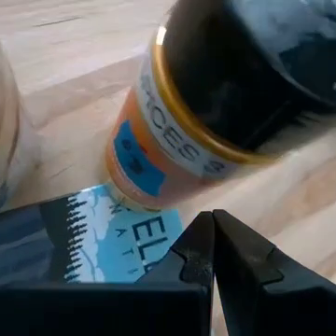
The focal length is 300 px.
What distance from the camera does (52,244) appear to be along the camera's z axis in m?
0.14

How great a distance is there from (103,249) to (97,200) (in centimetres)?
2.3

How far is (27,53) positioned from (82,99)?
0.101ft

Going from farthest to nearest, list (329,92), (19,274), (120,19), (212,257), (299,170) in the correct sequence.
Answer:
1. (299,170)
2. (120,19)
3. (19,274)
4. (212,257)
5. (329,92)

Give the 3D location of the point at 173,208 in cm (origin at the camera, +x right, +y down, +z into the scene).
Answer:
(0.3, 2.1, 15.5)

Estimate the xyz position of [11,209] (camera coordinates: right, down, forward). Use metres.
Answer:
(-0.068, 0.018, 0.134)

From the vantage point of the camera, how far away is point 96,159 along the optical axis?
0.15 meters

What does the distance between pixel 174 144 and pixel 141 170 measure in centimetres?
2.7

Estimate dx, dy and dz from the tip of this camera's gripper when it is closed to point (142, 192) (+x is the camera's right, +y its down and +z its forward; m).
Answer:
(-0.024, -0.011, 0.006)

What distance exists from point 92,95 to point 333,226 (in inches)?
6.89

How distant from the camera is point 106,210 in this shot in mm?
144

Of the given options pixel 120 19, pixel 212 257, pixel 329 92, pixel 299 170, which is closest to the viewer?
pixel 329 92

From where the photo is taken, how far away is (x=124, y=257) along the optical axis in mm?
145

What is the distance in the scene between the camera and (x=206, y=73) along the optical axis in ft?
0.19

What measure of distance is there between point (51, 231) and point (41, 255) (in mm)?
11

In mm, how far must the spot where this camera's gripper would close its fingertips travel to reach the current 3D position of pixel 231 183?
70

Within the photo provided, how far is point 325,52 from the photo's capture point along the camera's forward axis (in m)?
0.05

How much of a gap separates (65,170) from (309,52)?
0.12m

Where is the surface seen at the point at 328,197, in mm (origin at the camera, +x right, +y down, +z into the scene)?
(109, 20, 199)

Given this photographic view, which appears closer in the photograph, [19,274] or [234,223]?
[234,223]

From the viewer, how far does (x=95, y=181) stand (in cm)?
14.8

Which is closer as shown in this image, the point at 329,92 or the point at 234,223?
the point at 329,92

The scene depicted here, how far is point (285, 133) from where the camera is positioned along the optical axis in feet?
0.20

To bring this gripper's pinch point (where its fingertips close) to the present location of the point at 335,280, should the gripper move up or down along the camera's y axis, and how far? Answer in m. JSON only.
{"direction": "down", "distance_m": 0.057}

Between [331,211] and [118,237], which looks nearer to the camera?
[118,237]

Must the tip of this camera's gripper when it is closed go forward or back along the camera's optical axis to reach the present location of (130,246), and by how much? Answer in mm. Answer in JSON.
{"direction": "forward", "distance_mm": 37}

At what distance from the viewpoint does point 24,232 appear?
0.13 m
